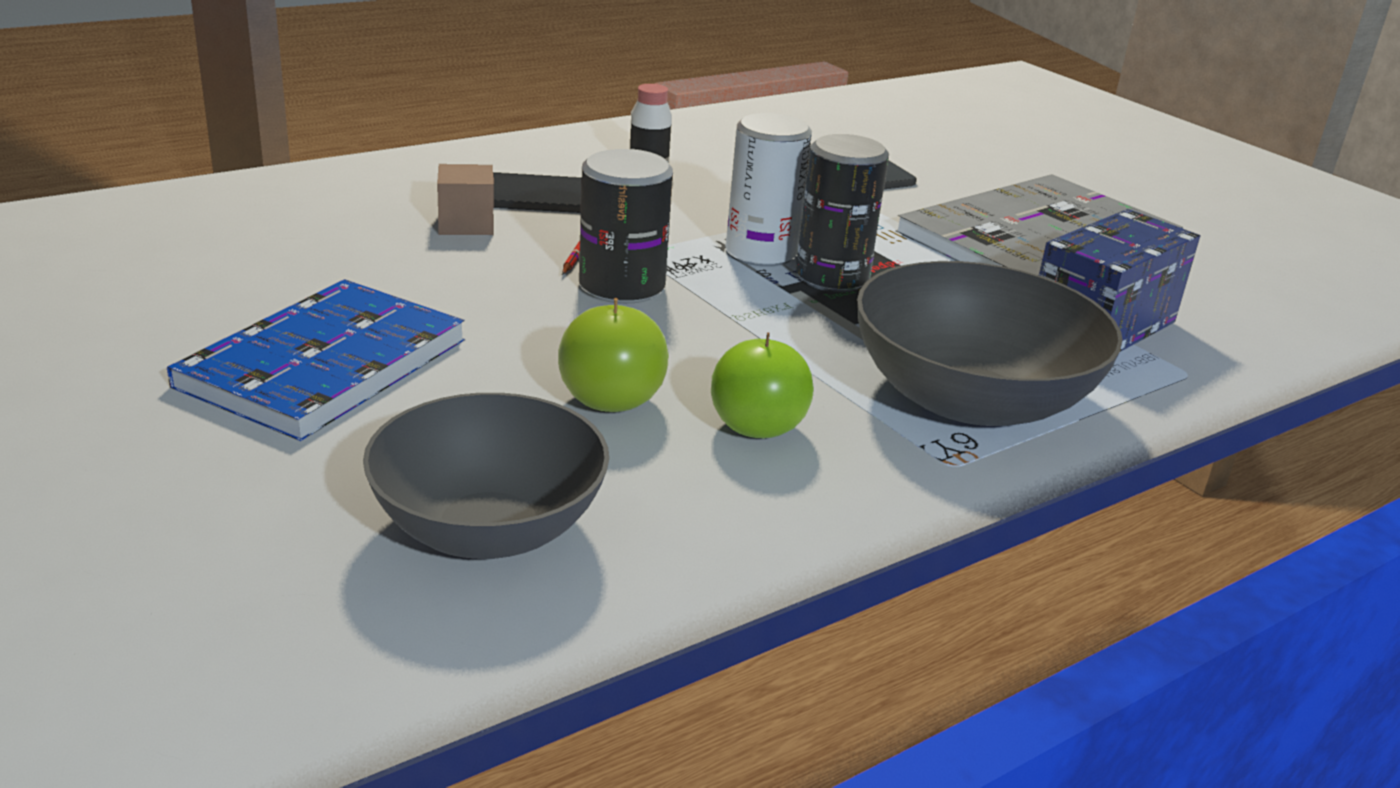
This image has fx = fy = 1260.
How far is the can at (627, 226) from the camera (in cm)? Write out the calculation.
Actual size ≈ 7.3 cm
Endpoints: (580, 225), (669, 227)
Size in pixels = √((669 - 580)² + (227 - 225)²) = 89 px
Depth = focal length × actual size / size in pixels = 1260 × 7.3 / 89 = 103.3 cm
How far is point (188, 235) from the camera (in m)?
1.100
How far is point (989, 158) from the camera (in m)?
1.431
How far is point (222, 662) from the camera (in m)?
0.655
